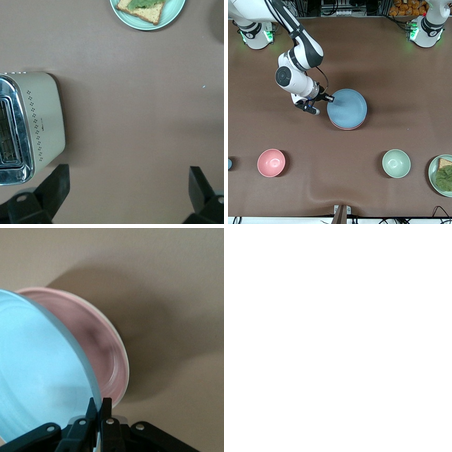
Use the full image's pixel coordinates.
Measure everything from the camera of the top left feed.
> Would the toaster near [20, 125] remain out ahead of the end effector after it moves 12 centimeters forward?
Yep
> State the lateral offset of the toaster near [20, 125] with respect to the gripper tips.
250 millimeters to the left
